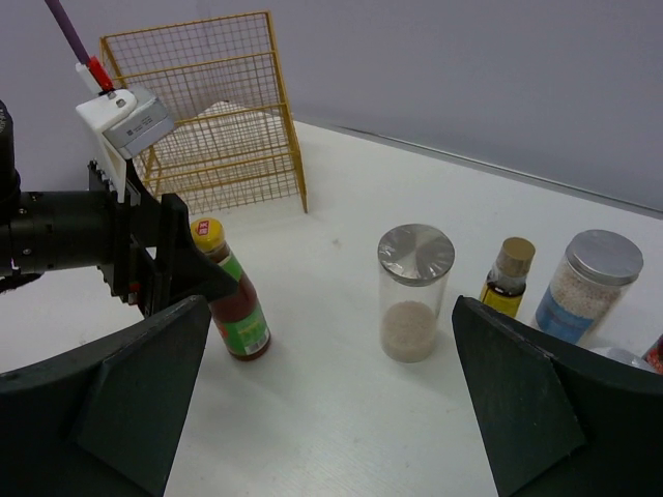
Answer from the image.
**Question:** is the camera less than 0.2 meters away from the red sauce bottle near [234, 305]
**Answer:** No

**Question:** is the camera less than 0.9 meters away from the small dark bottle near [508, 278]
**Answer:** Yes

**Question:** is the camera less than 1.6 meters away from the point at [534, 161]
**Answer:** Yes

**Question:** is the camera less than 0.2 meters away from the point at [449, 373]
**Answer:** No

